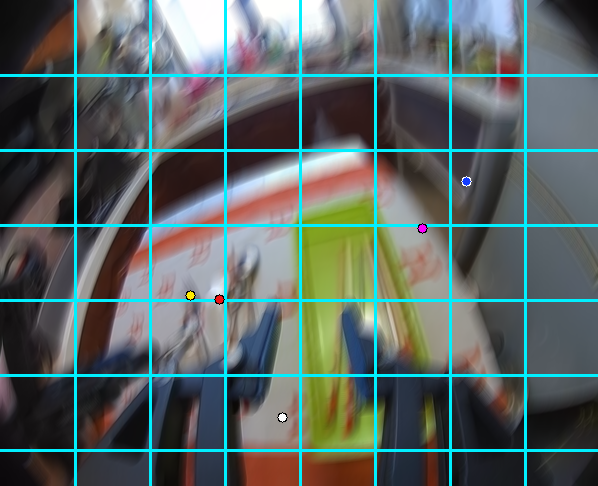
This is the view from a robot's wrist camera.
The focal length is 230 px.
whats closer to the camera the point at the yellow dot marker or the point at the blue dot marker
The point at the yellow dot marker is closer to the camera.
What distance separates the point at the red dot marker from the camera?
It's roughly 317 mm from the lens.
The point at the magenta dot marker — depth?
Depth: 311 mm.
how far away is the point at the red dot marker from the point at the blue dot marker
Roughly 690 mm in a straight line.
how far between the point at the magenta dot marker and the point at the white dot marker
Close to 316 mm.
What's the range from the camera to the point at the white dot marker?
I'd say 213 mm.
